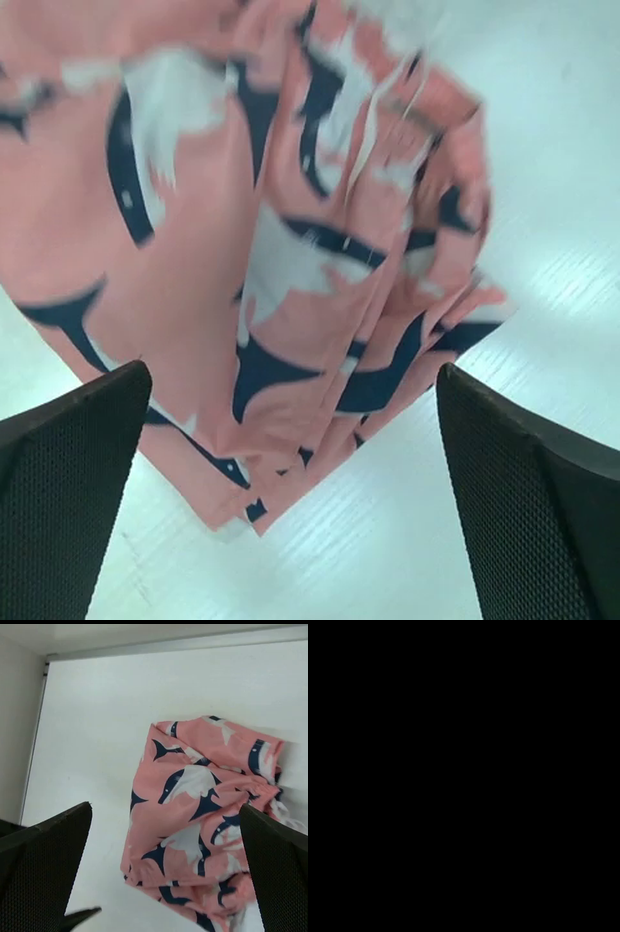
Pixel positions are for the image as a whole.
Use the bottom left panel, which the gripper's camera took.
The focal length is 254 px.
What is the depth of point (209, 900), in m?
0.345
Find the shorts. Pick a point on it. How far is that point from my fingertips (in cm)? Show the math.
Where the fingertips would meet: at (163, 809), depth ≈ 14.9 cm
Shorts: at (201, 817), depth ≈ 36.5 cm
Ahead = object depth - fingertip depth = 36.5 - 14.9 = 21.6 cm
Right of the fingertips ≈ 4.6 cm
Down from the fingertips ≈ 3.9 cm
Total distance = √(ahead² + right² + down²) = √(21.6² + 4.6² + 3.9²) = 22.4 cm
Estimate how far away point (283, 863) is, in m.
0.089
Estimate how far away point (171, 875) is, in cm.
39.0
